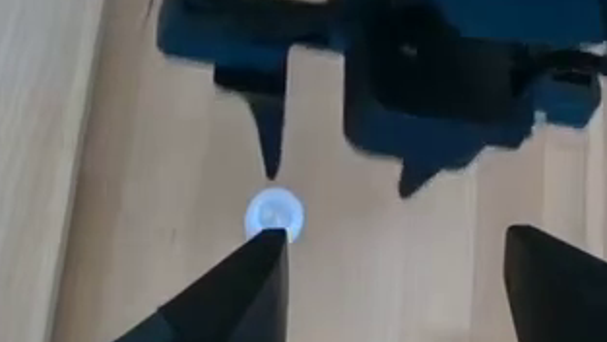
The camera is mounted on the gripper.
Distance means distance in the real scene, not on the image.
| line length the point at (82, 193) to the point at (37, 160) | 1.9 inches |
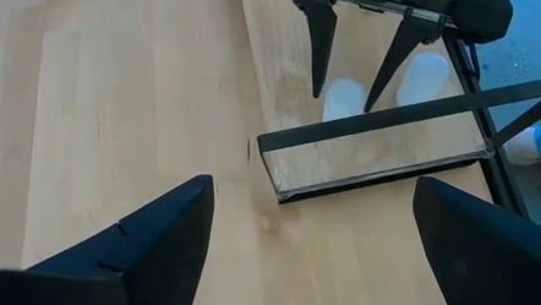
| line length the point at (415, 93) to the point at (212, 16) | 10.7 inches |
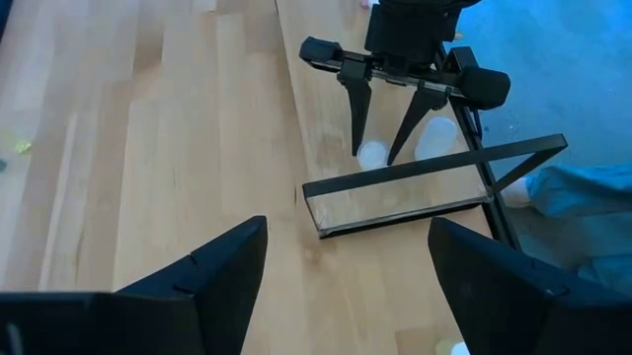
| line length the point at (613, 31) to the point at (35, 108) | 88.4 inches |
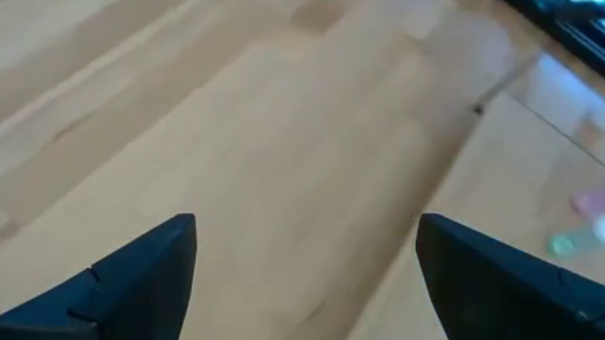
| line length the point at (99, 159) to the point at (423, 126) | 14.3 inches |
